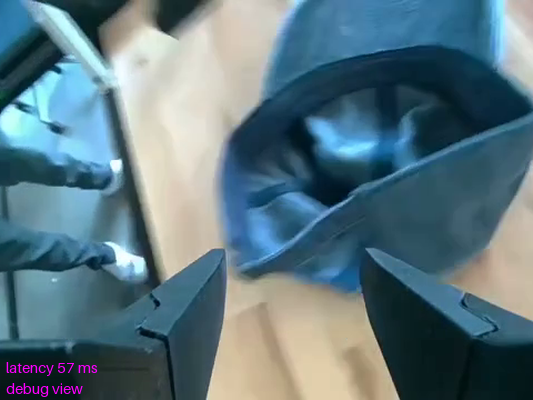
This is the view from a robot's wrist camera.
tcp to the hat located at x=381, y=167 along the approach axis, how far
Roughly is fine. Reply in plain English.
About 0.16 meters, forward only.

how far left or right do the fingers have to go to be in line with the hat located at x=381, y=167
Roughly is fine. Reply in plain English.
Looks like 0.07 meters to the right.

